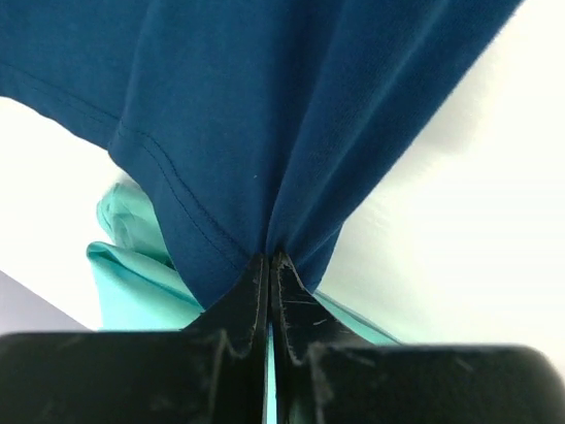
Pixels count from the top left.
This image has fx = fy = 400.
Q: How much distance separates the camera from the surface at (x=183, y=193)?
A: 17.9cm
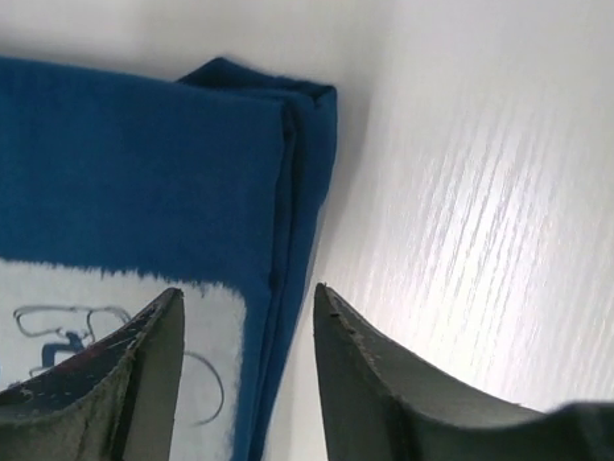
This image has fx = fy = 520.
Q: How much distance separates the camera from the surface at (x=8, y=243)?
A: 21.2cm
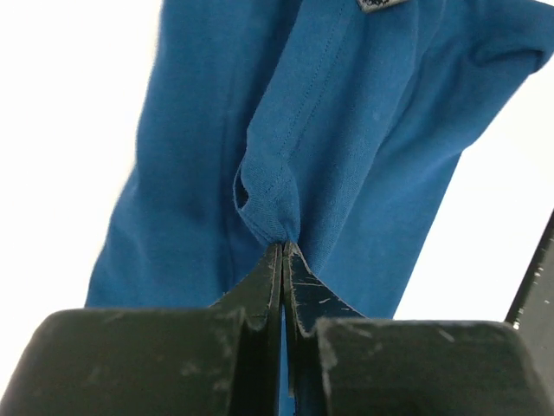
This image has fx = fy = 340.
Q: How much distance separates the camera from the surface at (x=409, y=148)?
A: 21.6cm
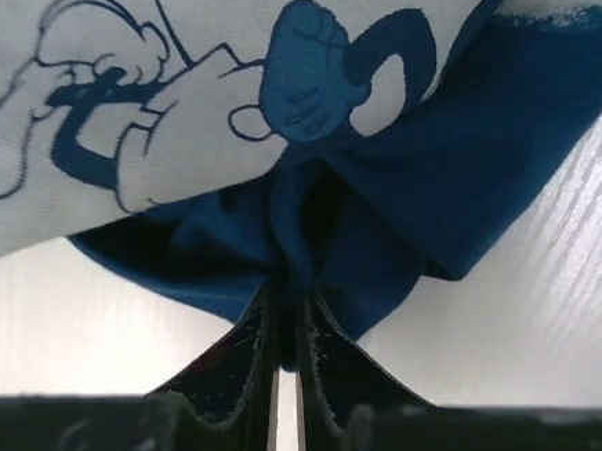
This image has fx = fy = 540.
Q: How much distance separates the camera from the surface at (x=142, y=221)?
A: 15.7cm
